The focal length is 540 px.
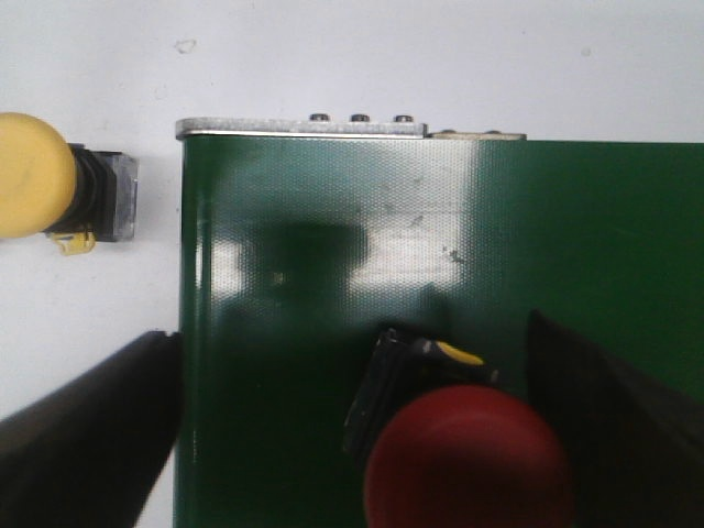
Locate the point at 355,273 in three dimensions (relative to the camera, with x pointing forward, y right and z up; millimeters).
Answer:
(172, 1, -10)

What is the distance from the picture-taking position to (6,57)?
23.8 cm

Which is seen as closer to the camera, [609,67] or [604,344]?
[604,344]

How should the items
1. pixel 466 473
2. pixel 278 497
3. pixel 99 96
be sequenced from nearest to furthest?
pixel 466 473 < pixel 278 497 < pixel 99 96

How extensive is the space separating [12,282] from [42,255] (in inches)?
0.65

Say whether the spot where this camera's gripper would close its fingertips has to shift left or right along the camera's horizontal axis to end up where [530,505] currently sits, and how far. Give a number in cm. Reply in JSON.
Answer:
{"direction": "right", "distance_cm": 3.1}

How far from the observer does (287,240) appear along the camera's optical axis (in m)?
0.171

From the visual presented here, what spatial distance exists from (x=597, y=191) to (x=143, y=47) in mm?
196

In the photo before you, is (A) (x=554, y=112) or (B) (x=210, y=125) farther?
(A) (x=554, y=112)

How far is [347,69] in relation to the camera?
24.6cm

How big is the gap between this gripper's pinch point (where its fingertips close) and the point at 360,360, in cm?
5.6

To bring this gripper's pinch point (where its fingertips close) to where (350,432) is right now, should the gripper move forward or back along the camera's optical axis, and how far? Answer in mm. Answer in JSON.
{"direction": "forward", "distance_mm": 52}

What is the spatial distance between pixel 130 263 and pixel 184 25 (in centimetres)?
10.8

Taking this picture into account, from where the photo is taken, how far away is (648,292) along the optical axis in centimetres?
17.7

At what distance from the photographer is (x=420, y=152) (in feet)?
0.572

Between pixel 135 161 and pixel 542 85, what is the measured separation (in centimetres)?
18.6

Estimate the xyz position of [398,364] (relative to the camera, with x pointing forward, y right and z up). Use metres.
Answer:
(0.163, 0.014, -0.037)

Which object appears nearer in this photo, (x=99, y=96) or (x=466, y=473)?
(x=466, y=473)

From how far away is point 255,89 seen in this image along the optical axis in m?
0.243

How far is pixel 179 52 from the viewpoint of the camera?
0.242m

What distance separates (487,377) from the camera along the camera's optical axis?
0.166 meters

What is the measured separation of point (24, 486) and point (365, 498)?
58 millimetres

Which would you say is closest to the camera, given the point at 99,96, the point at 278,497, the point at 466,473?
the point at 466,473

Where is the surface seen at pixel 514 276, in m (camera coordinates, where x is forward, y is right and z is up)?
(0.175, 0.052, -0.011)

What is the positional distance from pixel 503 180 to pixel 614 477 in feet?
0.348

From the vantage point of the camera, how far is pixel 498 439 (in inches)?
3.78

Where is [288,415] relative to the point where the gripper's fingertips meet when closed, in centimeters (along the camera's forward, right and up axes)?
(5.4, -2.0, -2.1)
